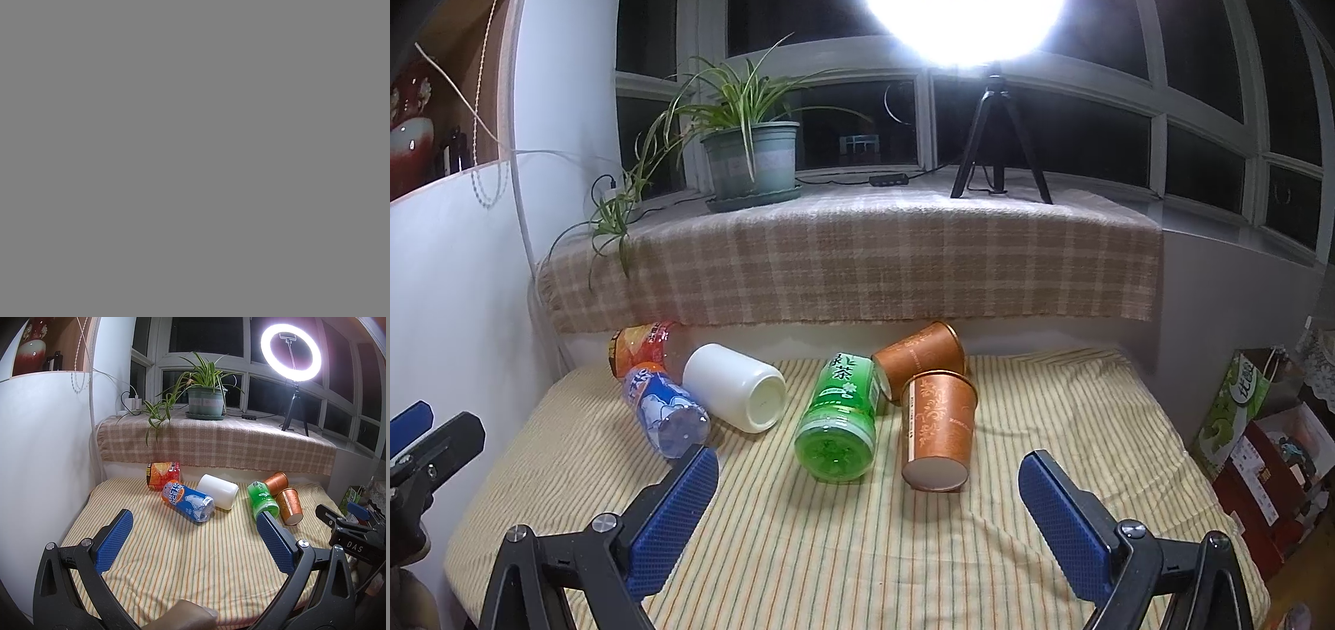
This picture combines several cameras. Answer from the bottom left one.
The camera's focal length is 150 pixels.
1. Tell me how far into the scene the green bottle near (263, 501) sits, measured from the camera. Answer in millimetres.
It's about 331 mm away.
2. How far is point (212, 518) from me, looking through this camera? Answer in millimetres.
360 mm or so.
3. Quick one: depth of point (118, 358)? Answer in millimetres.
Depth: 467 mm.
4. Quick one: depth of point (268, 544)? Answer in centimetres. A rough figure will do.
The camera is 8 cm from point (268, 544).
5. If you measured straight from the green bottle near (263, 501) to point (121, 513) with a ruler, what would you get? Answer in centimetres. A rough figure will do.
About 33 cm, straight-line.
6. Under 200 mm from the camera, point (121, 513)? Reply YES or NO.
YES
